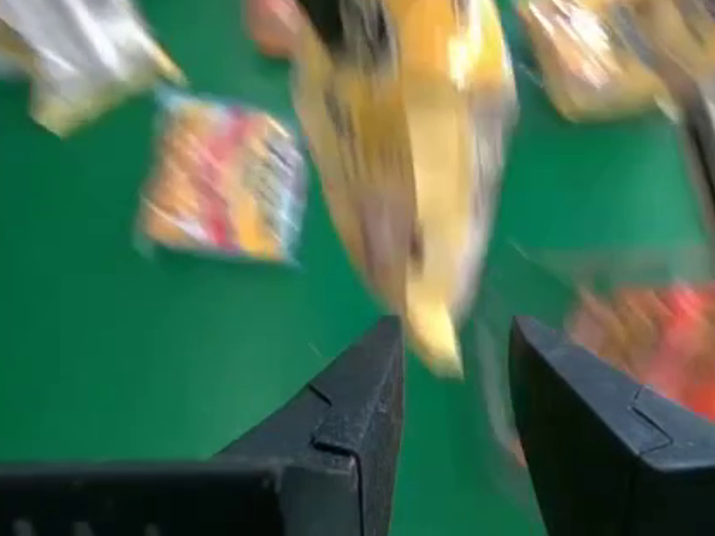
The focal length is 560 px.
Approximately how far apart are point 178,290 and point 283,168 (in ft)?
0.420

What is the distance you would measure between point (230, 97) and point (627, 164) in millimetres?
379

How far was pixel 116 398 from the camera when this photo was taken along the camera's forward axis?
425 mm

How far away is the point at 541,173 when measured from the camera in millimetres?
507

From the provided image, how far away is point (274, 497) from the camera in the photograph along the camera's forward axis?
0.035 metres

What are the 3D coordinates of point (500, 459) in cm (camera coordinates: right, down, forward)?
(10.7, 14.2, 41.3)

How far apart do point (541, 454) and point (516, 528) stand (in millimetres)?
356

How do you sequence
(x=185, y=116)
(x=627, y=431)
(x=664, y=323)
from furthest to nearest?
(x=185, y=116), (x=664, y=323), (x=627, y=431)

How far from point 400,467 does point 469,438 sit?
2.19 inches

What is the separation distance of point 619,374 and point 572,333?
1.214ft

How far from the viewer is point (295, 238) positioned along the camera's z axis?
472 millimetres

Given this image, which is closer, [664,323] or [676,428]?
[676,428]

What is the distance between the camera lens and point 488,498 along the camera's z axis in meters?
0.403

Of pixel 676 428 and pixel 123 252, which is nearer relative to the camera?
pixel 676 428

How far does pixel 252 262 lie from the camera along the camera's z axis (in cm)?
46.5

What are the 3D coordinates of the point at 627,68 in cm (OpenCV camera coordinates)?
(25.4, -18.8, 50.0)

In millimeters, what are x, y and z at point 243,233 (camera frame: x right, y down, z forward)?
(-87, -27, 445)

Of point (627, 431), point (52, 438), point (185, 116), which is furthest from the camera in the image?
point (185, 116)

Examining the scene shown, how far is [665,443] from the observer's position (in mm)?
59

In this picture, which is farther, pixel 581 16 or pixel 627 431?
pixel 581 16

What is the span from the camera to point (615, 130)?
530 millimetres

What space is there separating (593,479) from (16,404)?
1.474 ft

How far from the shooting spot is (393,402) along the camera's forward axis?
8.1cm
